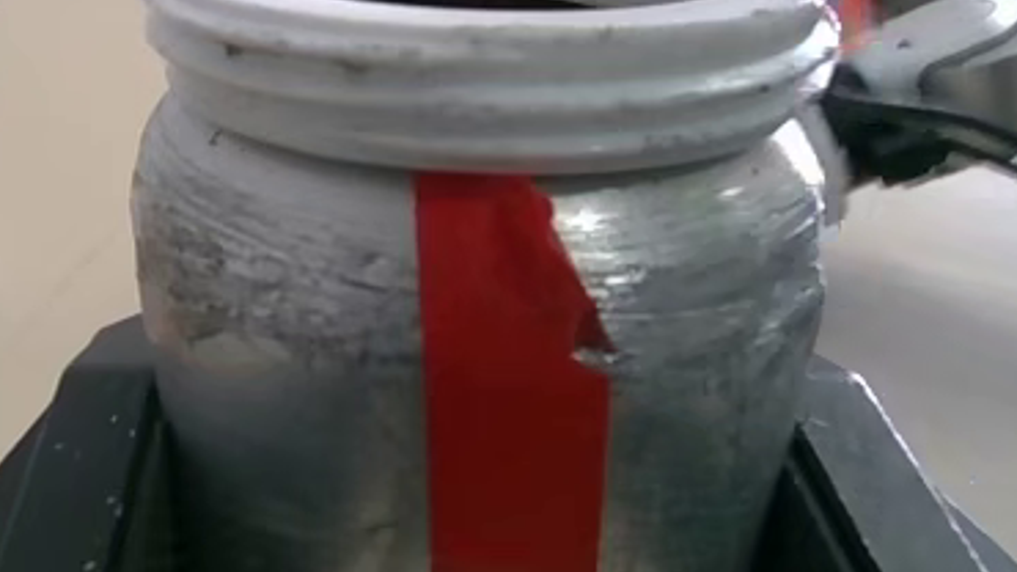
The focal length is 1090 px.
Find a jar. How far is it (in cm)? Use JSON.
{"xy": [496, 427], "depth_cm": 5.9}
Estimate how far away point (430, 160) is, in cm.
5.8
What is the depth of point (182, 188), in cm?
6.4
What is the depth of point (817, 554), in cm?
6.4
